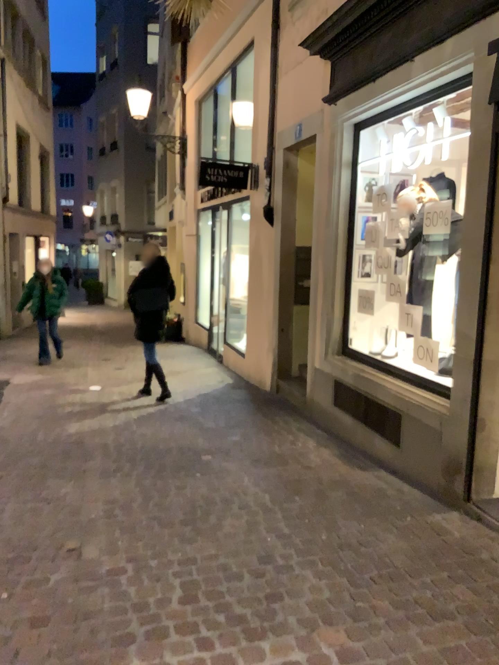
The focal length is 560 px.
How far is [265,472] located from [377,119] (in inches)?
110

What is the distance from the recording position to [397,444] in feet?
12.7

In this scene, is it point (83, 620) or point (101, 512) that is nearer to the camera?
point (83, 620)

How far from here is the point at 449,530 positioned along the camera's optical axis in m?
2.97

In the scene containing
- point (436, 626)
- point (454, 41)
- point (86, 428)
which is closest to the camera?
point (436, 626)

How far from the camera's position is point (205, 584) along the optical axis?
97.0 inches

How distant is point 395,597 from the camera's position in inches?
92.5

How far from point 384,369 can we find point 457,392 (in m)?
1.20

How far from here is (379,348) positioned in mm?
4730

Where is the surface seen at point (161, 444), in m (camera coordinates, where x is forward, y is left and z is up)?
(4.50, 0.71, -0.96)

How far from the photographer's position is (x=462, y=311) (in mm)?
3168

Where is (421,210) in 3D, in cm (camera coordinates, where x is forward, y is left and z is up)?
(409, -127, 85)

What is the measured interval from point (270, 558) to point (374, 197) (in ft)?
9.63

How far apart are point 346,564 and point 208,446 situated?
1975 millimetres

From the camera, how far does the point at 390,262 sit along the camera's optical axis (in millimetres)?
4488

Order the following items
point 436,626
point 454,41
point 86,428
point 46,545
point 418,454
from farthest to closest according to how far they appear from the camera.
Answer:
point 86,428 > point 418,454 > point 454,41 > point 46,545 > point 436,626

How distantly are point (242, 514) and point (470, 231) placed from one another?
2.04 m

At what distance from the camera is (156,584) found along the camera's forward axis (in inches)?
97.3

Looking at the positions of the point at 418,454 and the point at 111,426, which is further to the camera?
the point at 111,426

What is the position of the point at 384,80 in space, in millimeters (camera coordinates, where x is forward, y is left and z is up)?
(3871, -948, 1704)

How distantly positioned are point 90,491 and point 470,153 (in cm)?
301

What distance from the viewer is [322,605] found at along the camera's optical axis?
7.55ft

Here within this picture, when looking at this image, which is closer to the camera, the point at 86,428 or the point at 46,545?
the point at 46,545
